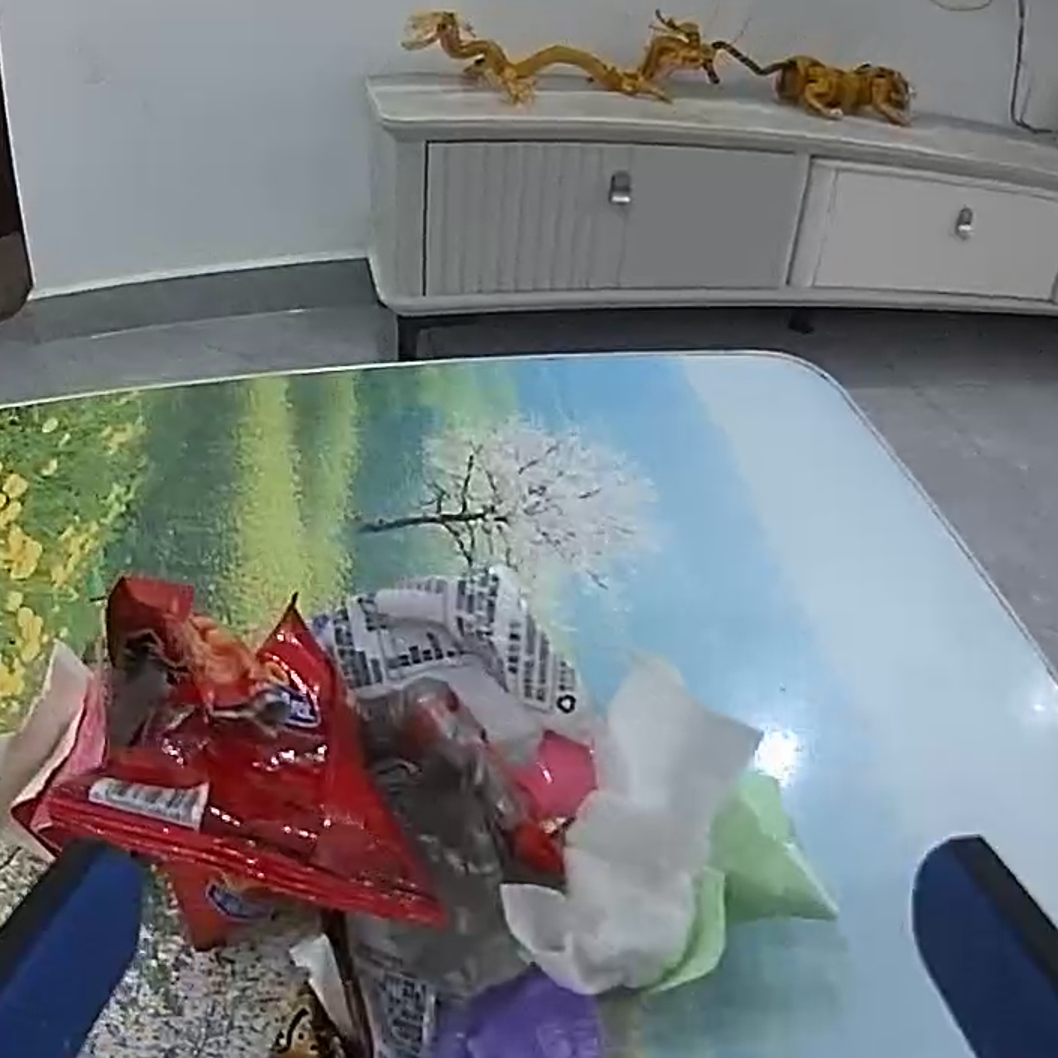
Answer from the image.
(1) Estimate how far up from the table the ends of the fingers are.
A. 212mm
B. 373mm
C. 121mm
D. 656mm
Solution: C
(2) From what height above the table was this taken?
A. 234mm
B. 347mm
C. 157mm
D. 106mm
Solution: A
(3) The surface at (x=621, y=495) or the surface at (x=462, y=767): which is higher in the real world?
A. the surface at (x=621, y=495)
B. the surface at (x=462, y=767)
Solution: B
